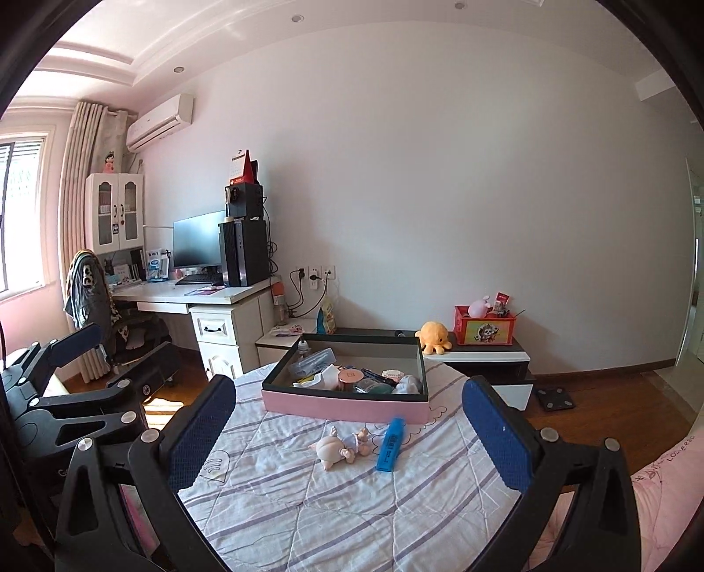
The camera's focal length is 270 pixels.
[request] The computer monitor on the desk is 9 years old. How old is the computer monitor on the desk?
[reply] 9 years old
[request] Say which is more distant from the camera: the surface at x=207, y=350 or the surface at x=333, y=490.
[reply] The surface at x=207, y=350.
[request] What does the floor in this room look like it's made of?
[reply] It looks like brown wood or wood-look boards.
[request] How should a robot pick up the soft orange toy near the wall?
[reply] Grip it gently around its rounded body so the soft toy isn't squashed or torn.
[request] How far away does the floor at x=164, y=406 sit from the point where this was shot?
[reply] 4.7 ft.
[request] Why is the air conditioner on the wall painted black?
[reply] The air conditioner is actually white, not black.
